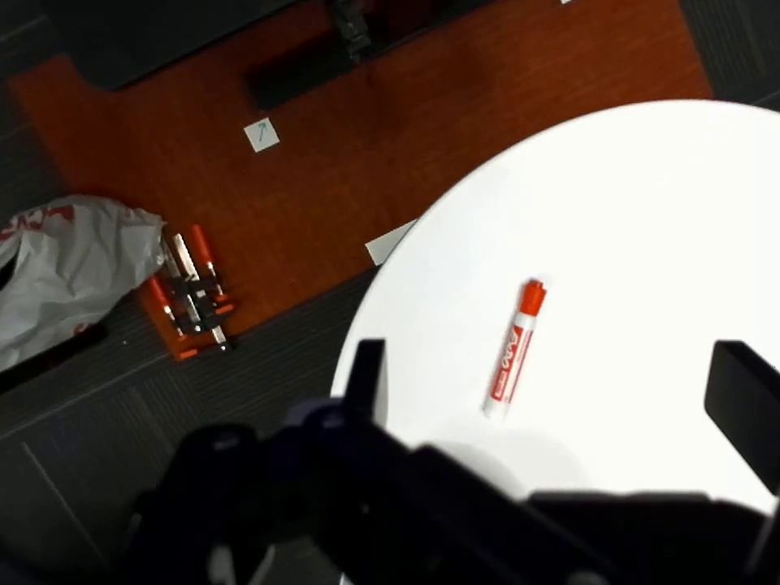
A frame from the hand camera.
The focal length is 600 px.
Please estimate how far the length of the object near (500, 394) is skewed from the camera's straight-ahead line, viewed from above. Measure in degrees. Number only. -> 17
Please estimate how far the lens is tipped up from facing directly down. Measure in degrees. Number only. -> 11
